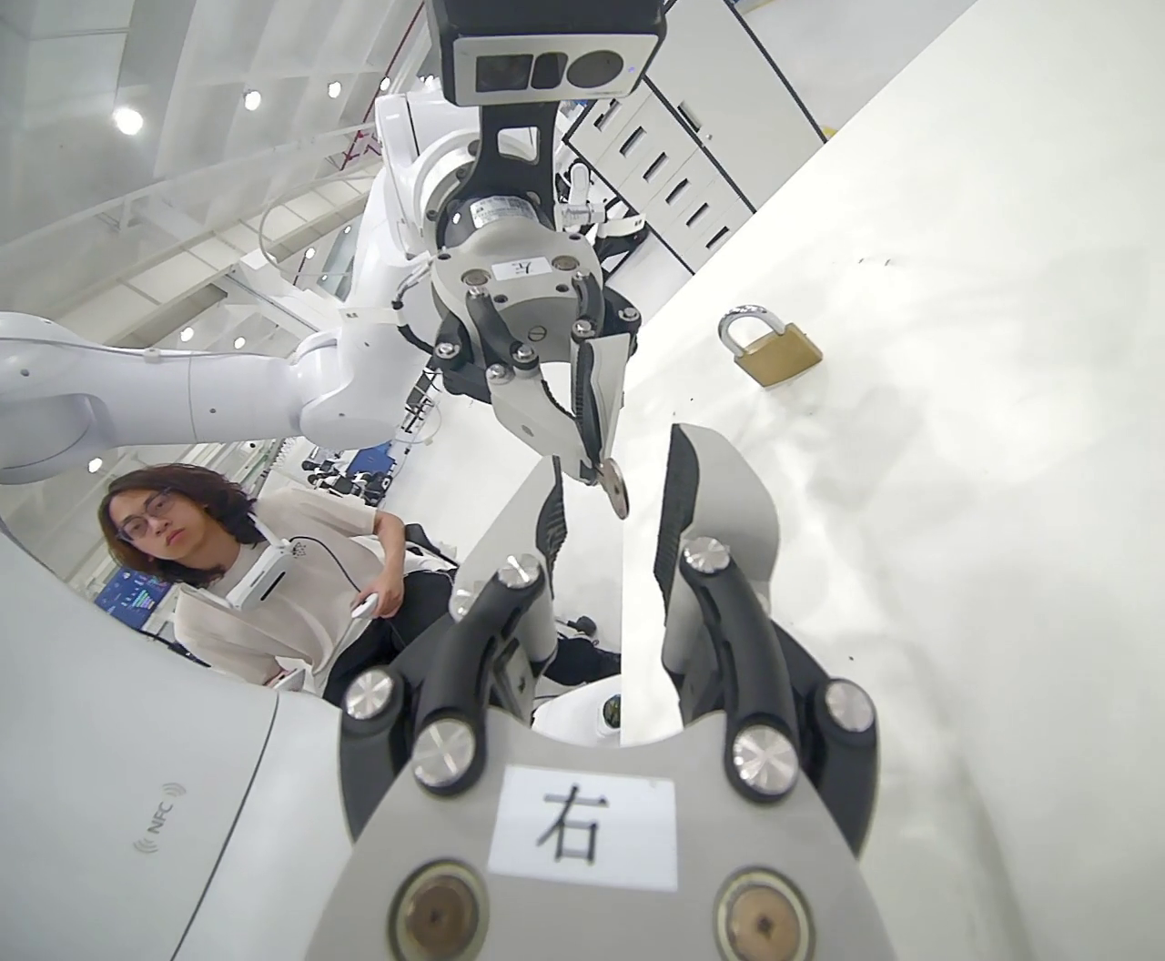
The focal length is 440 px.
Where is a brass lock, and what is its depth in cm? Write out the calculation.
Pixel: (783, 355)
Edge pixels: (741, 368), (786, 323)
Apparent size = √((786 - 741)² + (368 - 323)²) = 64 px
Physical size ≈ 3.8 cm
Depth = focal length · physical size / apparent size = 440 · 3.8 / 64 = 26.1 cm
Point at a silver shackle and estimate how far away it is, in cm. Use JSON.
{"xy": [734, 315], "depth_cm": 26.6}
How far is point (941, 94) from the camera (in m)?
0.287
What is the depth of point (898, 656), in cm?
15.6
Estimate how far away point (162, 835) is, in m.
0.229
